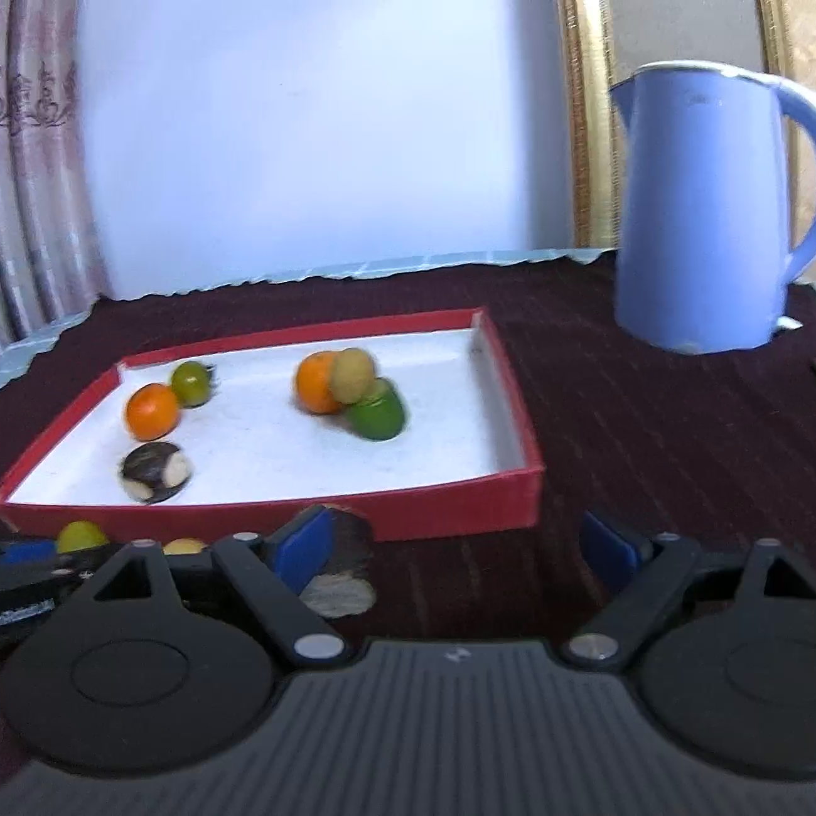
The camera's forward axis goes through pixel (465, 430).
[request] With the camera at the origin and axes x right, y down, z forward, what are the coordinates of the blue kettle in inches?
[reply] (7.4, -4.0, 11.9)
